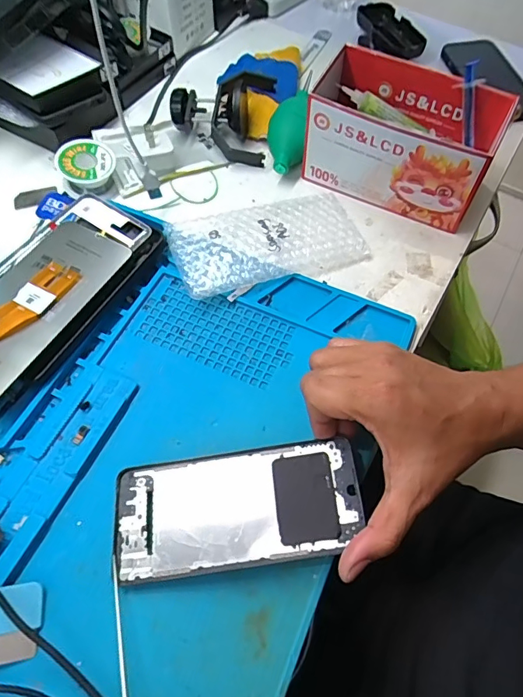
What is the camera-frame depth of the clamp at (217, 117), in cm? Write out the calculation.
Opposite edges: (175, 89), (266, 89)
True size across the view ≈ 9.8 cm
Apparent size = 266 − 175 = 91 px
Focal length ≈ 460 px
Depth = focal length × true size / apparent size = 460 × 9.8 / 91 = 49.5 cm
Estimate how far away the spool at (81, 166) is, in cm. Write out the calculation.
Opposite edges: (54, 164), (116, 164)
True size across the view ≈ 6.1 cm
Apparent size = 116 − 54 = 62 px
Depth = focal length × true size / apparent size = 460 × 6.1 / 62 = 45.3 cm
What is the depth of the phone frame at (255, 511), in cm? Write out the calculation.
Opposite edges: (114, 529), (360, 492)
True size across the view ≈ 16.8 cm
Apparent size = √((360 − 114)² + (529 − 492)²) = 249 px
Depth = focal length × true size / apparent size = 460 × 16.8 / 249 = 31.0 cm
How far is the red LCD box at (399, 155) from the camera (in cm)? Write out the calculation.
Opposite edges: (308, 99), (490, 166)
True size across the view ≈ 18.9 cm
Apparent size = √((490 − 308)² + (166 − 99)²) = 194 px
Depth = focal length × true size / apparent size = 460 × 18.9 / 194 = 44.8 cm
